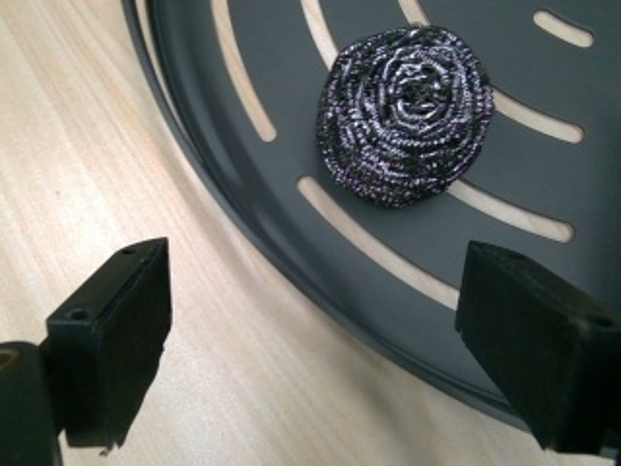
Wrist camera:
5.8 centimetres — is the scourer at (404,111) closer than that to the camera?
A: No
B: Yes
A

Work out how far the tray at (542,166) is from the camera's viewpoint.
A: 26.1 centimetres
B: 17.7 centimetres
B

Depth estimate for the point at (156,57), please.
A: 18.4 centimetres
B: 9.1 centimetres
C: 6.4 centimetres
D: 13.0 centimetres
A

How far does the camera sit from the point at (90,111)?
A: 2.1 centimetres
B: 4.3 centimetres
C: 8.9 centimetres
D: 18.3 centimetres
D

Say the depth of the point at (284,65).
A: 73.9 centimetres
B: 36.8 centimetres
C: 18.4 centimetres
C

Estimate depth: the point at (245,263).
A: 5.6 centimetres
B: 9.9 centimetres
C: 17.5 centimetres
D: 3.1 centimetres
C

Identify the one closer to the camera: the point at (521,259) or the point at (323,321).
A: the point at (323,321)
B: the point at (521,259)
B

